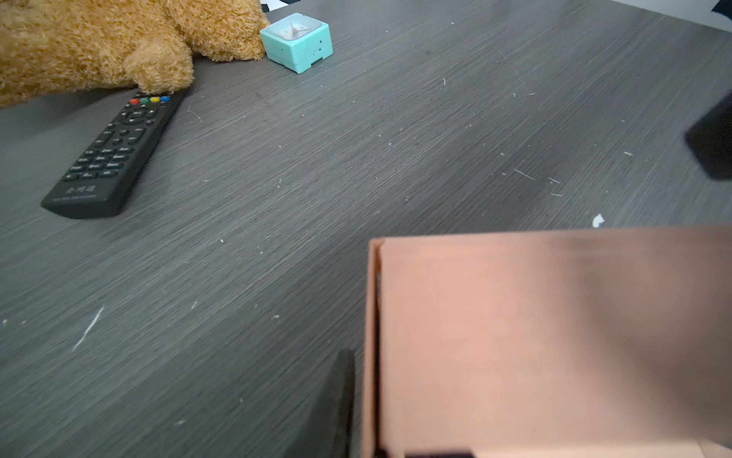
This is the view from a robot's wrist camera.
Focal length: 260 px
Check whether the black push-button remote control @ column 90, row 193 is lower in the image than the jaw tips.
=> No
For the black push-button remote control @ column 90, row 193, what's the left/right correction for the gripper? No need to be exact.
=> Left by 20 centimetres
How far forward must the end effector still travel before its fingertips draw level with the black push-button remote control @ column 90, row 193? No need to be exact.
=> Approx. 11 centimetres
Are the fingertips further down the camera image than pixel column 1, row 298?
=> Yes
